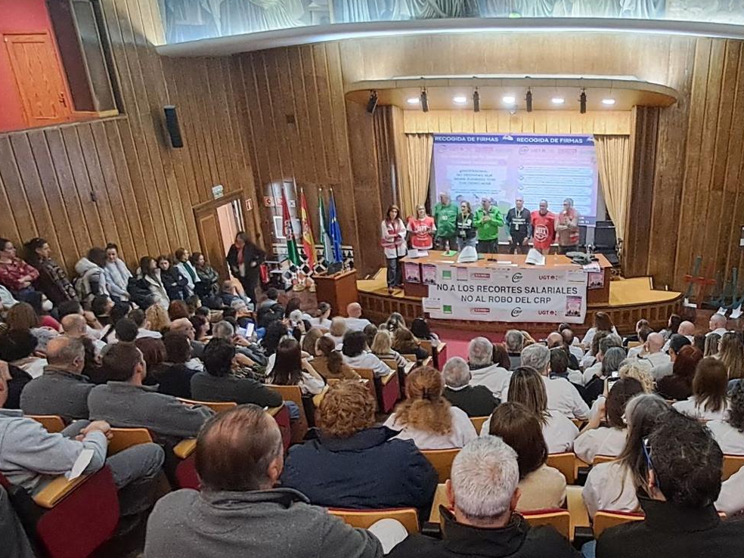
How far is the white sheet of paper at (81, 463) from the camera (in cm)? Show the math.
Edges: (90, 449), (70, 480)
Actual size ≈ 15.5 cm
Apparent size = √((90 - 70)² + (480 - 449)²) = 37 px
Focal length ≈ 580 px
Distance = focal length · actual size / apparent size = 580 · 15.5 / 37 = 243.0 cm
